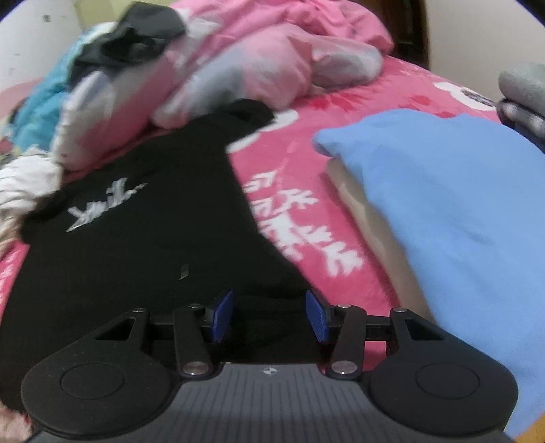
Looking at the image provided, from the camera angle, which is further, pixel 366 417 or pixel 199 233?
pixel 199 233

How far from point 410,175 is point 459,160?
0.153 ft

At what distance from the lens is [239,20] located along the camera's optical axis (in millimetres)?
457

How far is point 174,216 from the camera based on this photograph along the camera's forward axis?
0.846 ft

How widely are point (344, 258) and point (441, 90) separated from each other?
534mm

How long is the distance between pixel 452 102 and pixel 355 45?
0.30m

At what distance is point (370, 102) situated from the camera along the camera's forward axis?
16.01 inches

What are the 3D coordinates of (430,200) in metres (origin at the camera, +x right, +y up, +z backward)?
(0.085, 0.018, -0.117)

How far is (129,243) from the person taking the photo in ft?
0.81

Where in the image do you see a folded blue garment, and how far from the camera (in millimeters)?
[460, 211], 105 millimeters

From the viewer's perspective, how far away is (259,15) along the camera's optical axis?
1.593 ft

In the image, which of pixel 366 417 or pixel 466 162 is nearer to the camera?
pixel 366 417

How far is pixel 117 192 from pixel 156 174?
76 millimetres

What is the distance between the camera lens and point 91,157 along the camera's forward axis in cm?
48.4

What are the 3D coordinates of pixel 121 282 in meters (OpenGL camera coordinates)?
(-0.142, -0.046, -0.212)

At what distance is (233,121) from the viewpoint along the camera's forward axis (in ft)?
1.29

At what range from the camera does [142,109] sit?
444 mm

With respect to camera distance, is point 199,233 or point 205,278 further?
point 199,233

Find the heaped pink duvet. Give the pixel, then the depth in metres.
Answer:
[266, 58], 0.368 metres
